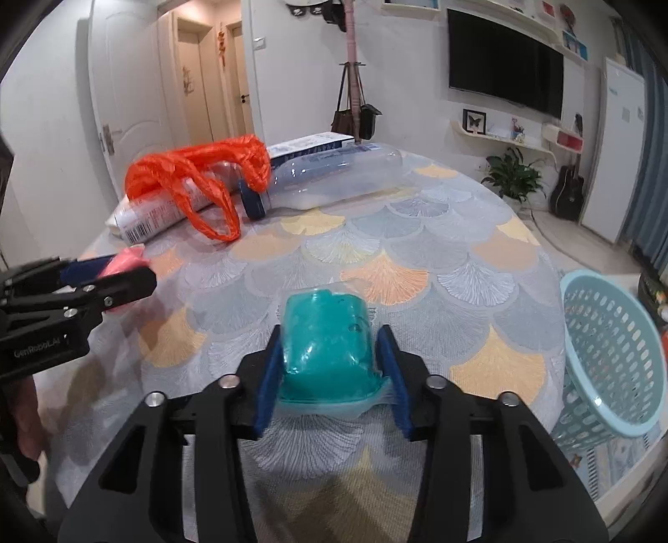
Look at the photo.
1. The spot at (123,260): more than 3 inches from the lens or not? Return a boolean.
True
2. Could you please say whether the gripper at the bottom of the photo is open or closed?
Partly open, around the teal item.
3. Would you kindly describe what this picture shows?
A black gripper with blue pads is positioned around a teal item in clear wrapping at a table with a scallop-patterned cloth, with a clear bottle, a red plastic bag and boxes behind it, in a white-walled room with a wall-mounted TV, a plant and a light blue basket.
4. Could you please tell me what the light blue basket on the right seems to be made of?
It seems to be made of plastic.
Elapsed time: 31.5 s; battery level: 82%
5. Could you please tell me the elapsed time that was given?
The elapsed time given is 31.5 s.
